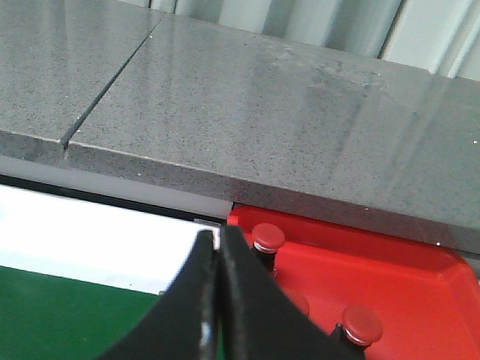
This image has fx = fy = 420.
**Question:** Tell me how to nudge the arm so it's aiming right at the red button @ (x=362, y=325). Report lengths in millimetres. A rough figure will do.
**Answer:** right 133, then down 223

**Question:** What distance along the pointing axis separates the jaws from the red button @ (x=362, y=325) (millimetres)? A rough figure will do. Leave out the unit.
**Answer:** 213

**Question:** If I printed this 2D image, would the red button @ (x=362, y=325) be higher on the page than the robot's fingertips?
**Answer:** no

